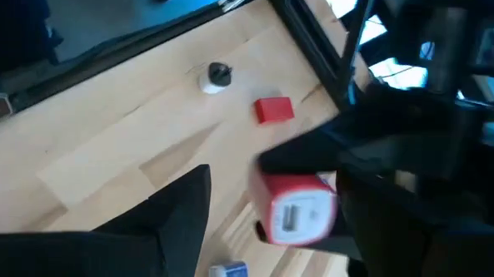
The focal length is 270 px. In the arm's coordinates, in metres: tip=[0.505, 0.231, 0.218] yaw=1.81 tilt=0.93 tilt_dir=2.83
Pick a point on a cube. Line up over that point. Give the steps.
Cube: at (298, 210)
Going straight down, the gripper lands at: (279, 173)
Error right in the image: about 0.008 m
Error up in the image: about -0.014 m
Image right, in the arm's axes = (cos(yaw), sin(yaw)) = (cos(1.81), sin(1.81)) = (-0.237, 0.972)
Image up, in the arm's axes = (-sin(yaw), cos(yaw)) = (-0.972, -0.237)
Move = error right * image right + error up * image up = 0.008 * (-0.237, 0.972) + (-0.014) * (-0.972, -0.237) = (0.012, 0.011) m
New position = tip + move = (0.505, 0.231) + (0.012, 0.011) = (0.517, 0.242) m
Distance to move = sqrt(0.012^2 + 0.011^2) = 0.016 m
Lined up before moving (within 0.02 m)? 0.016 < 0.02, so yes
